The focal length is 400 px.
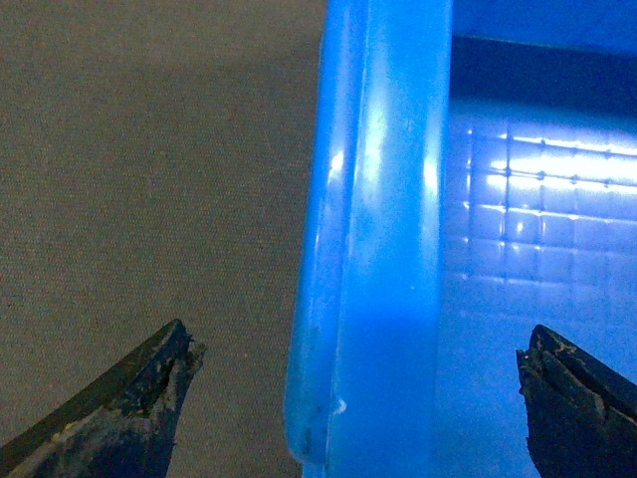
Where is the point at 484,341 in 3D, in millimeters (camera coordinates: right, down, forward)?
(86, 51, 220)

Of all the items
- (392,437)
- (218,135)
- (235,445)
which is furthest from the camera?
(218,135)

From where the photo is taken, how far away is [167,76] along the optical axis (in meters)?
0.24

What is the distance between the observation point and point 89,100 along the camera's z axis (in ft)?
0.77

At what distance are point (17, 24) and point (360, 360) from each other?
295 millimetres

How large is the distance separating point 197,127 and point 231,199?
4.8 centimetres

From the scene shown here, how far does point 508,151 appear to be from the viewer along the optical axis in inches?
9.44

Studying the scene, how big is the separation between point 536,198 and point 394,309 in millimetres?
206

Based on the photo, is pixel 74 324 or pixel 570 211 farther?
pixel 570 211

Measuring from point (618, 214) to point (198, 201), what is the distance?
0.25 meters

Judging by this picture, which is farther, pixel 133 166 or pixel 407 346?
pixel 133 166

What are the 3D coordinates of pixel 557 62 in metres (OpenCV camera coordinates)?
(0.143, -0.116, 0.250)

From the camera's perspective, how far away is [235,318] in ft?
0.71

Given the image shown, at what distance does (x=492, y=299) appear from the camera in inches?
8.84

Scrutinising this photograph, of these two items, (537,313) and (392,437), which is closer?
(392,437)

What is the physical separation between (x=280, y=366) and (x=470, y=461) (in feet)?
0.36

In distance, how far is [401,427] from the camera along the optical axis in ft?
0.23

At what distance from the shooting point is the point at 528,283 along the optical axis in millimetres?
227

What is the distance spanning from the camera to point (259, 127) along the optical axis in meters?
0.24

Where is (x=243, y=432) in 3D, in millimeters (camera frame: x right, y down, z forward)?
(-43, 95, 206)

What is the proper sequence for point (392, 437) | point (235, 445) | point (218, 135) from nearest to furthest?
point (392, 437)
point (235, 445)
point (218, 135)

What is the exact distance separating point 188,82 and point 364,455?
9.29 inches

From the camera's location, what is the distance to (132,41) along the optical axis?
0.24 meters
